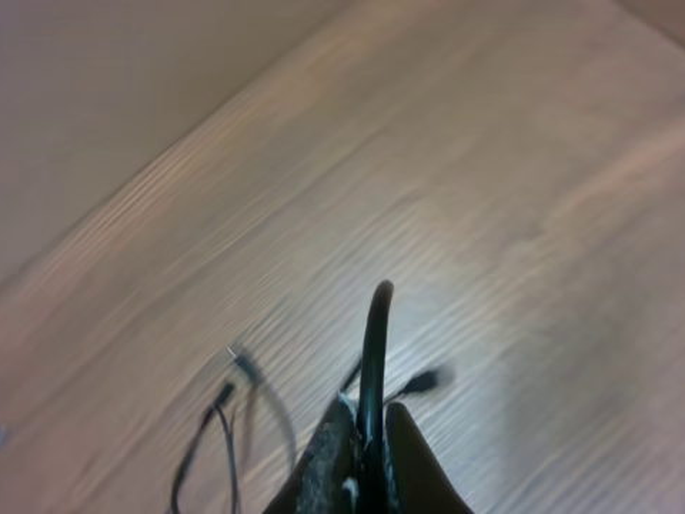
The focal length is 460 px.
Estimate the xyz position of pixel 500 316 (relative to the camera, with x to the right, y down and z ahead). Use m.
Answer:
(0.156, 0.058, 0.446)

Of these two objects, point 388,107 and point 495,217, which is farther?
point 388,107

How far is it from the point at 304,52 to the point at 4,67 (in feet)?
1.025

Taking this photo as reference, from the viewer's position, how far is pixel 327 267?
0.507m

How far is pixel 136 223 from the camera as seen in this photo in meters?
0.586

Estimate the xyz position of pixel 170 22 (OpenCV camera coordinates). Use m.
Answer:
(-0.174, -0.239, 0.482)

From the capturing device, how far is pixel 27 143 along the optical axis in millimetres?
493

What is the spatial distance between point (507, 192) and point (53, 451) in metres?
0.568

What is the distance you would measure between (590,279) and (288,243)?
0.317m

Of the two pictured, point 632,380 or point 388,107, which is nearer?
point 632,380

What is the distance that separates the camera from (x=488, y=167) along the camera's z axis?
0.489 m

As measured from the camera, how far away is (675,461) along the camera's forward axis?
37.6 cm

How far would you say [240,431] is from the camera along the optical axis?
48.3 centimetres

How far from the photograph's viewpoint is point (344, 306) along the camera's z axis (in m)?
0.490

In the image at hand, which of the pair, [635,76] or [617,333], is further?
[635,76]

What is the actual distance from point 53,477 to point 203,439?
0.178 metres

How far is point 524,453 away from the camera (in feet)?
1.342
